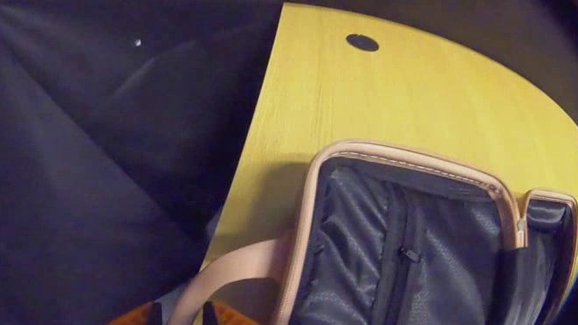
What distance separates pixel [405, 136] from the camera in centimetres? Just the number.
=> 29.5
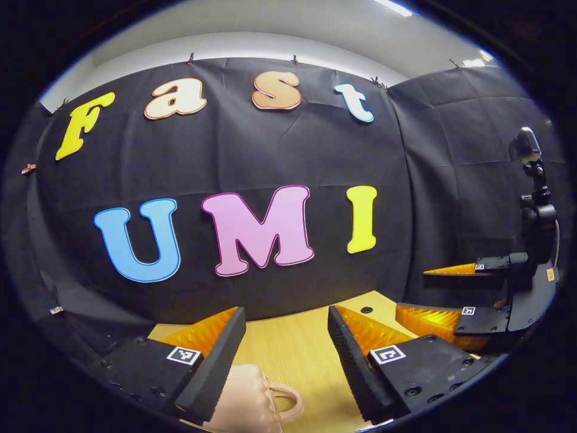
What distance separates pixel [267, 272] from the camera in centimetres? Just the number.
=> 60.0
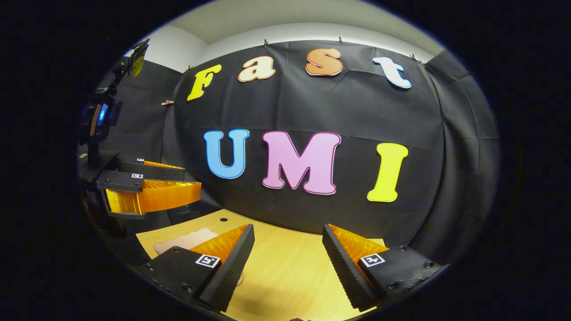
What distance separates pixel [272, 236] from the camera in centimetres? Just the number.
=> 67.9
